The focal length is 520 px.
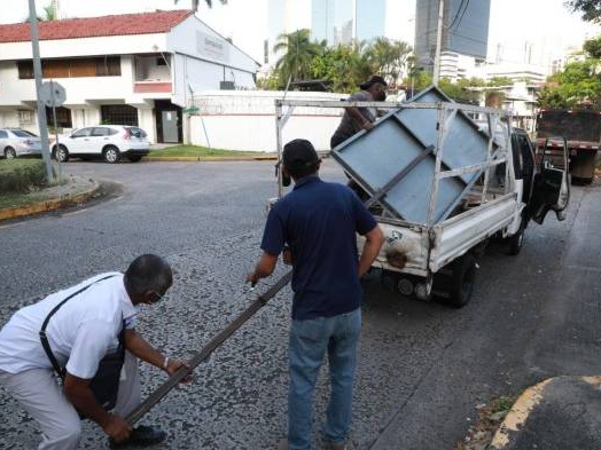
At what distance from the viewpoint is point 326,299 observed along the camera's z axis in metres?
2.54

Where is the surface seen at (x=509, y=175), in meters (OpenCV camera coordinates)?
(2.51, -0.59, 6.21)

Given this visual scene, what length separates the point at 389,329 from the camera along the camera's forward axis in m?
4.51

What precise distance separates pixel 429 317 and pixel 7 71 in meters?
33.1

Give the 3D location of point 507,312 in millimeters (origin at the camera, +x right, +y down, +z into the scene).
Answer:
(1981, 834, 4954)

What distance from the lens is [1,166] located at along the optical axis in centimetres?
1163

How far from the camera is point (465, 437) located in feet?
9.81

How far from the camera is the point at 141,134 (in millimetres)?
20487

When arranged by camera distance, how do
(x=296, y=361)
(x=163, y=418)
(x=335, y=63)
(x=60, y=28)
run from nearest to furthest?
(x=296, y=361) < (x=163, y=418) < (x=60, y=28) < (x=335, y=63)

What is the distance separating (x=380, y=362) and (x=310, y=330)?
154 cm

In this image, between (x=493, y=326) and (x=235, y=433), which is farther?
(x=493, y=326)

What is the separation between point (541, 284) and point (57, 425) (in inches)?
202

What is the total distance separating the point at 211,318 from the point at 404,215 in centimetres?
194

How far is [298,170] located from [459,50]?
59.3 meters

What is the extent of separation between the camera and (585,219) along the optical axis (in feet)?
31.3

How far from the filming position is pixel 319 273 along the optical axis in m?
2.55

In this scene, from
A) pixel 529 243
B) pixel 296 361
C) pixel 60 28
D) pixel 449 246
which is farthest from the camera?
pixel 60 28

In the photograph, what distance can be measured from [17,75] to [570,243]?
31.8 meters

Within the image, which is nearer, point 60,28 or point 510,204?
point 510,204

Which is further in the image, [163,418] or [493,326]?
[493,326]

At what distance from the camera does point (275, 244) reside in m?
2.55

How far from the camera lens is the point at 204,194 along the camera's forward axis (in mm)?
11678

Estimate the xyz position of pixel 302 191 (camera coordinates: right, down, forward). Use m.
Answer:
(0.01, -0.16, 2.52)
